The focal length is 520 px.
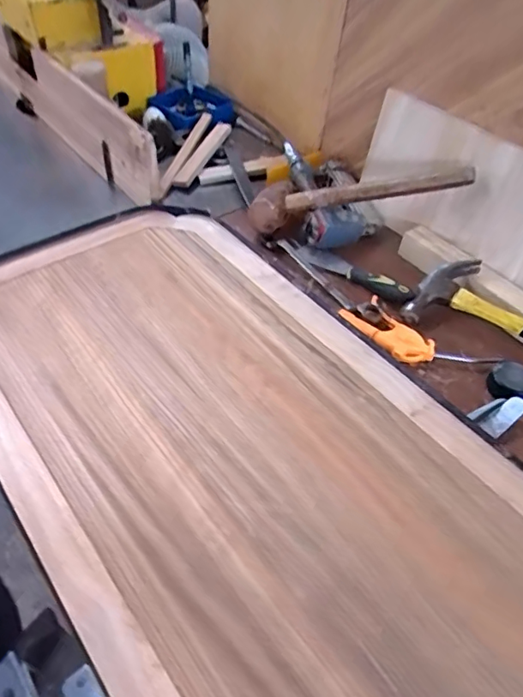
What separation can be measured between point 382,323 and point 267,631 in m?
0.431

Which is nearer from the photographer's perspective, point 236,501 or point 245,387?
point 236,501

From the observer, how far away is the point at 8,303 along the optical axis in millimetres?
680

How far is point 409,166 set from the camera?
82.3cm

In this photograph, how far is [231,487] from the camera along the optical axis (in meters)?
0.529

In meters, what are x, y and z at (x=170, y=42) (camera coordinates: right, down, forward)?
(-0.216, -0.716, 1.268)

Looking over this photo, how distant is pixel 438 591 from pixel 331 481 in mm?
140

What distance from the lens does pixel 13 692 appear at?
1.255ft

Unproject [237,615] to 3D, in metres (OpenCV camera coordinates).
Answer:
(-0.021, 0.235, 0.445)

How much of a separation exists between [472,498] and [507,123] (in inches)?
20.03

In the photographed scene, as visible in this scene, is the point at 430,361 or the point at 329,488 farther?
the point at 430,361

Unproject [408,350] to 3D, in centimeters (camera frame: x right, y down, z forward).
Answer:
(19.1, 0.4, 69.5)

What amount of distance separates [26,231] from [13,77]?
472 millimetres

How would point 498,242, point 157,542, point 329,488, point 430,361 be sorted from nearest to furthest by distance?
1. point 157,542
2. point 329,488
3. point 430,361
4. point 498,242

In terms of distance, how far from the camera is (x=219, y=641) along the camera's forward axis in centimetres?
43.0

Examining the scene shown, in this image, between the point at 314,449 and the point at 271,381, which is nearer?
the point at 314,449

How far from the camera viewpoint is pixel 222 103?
3.522ft

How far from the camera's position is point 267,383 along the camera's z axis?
62.8cm

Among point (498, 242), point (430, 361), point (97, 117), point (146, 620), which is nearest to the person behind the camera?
point (146, 620)

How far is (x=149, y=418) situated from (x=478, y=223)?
0.550 m

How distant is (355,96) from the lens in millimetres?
904

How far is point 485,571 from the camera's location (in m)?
0.488

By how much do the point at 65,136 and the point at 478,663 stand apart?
103.1 centimetres
